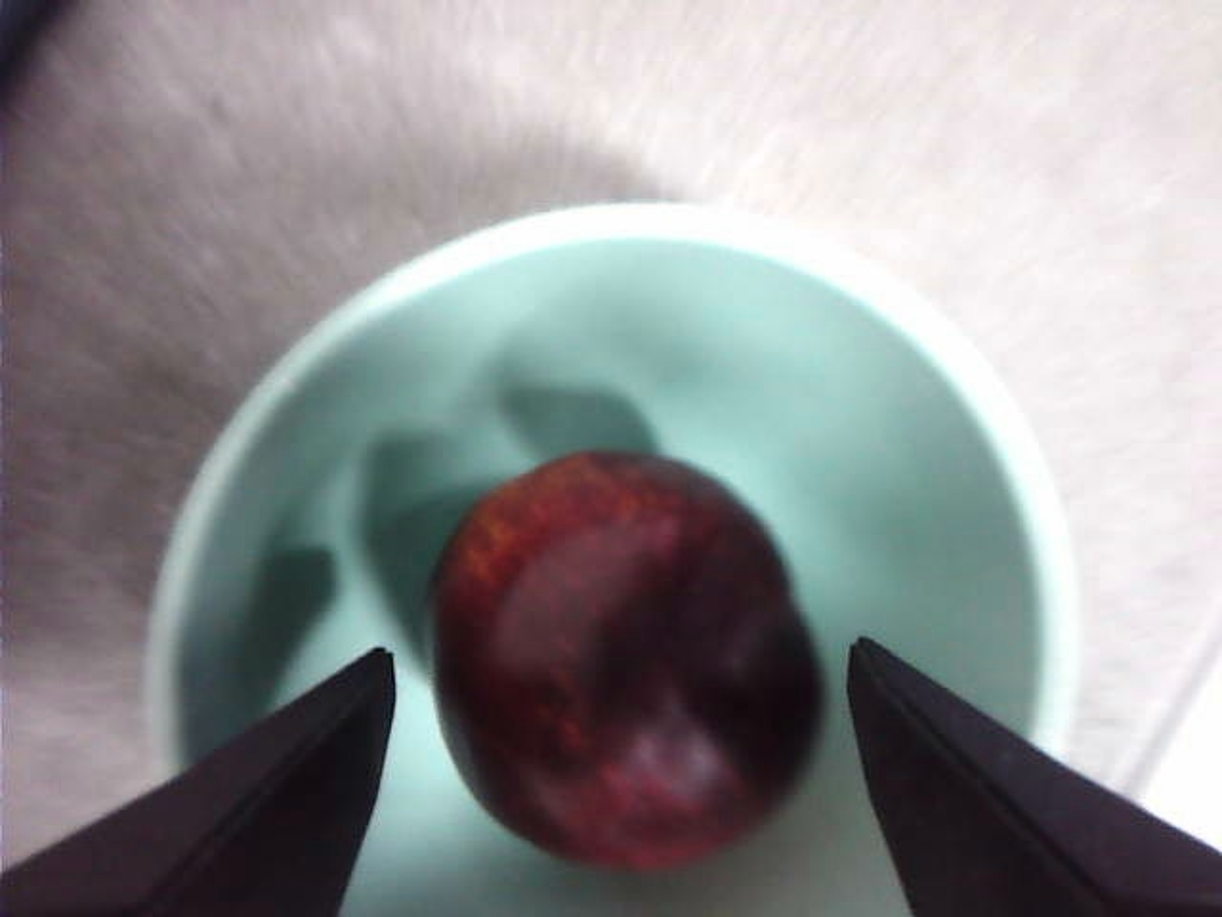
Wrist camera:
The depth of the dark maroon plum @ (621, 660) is 0.110 metres.
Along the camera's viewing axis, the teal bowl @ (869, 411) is 0.136 metres out.
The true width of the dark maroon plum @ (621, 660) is 0.052 metres.
